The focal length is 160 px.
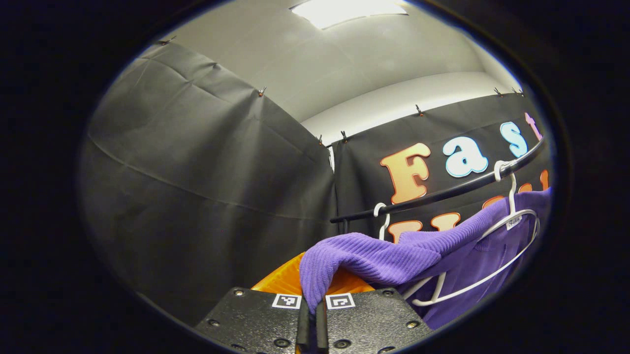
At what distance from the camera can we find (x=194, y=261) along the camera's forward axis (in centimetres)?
26.1

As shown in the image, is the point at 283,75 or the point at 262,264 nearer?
the point at 262,264

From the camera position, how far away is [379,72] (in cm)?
134.6

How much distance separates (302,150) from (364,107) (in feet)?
4.085

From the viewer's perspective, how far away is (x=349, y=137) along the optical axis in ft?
3.337

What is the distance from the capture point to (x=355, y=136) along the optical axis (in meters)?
0.984

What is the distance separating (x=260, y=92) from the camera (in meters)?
0.623

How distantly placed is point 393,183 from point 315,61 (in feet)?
5.447

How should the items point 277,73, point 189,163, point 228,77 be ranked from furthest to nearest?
point 277,73
point 228,77
point 189,163

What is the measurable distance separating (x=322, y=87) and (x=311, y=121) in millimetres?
592

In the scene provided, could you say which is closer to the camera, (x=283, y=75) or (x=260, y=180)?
(x=260, y=180)

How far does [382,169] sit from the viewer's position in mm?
735

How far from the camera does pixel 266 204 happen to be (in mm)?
518

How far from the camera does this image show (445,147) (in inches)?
20.89

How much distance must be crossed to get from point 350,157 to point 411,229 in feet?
1.953

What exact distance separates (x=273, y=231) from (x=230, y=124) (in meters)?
0.454

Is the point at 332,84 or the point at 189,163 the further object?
the point at 332,84

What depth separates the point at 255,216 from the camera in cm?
47.2

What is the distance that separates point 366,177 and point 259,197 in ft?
1.790

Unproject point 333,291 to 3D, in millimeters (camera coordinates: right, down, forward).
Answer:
(12, 79, 74)

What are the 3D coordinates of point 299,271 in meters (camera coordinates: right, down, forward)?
(-0.011, 0.076, 0.096)

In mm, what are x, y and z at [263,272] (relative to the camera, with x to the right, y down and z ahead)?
(-165, 343, 412)

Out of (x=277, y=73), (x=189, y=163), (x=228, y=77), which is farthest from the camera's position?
(x=277, y=73)
